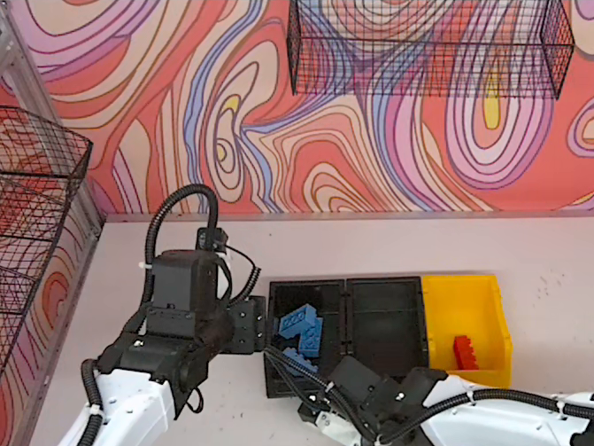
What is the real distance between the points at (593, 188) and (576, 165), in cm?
7.2
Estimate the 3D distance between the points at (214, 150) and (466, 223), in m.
0.50
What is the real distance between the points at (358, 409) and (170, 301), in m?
0.23
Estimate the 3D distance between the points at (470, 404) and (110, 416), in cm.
31.9
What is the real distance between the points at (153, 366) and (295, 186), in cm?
71.2
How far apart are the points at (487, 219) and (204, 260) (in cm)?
74.8
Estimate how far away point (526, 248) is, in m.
1.22
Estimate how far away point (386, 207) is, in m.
1.28
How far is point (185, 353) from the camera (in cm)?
59.4
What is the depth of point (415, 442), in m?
0.68
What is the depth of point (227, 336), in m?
0.73
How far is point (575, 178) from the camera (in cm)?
122.9
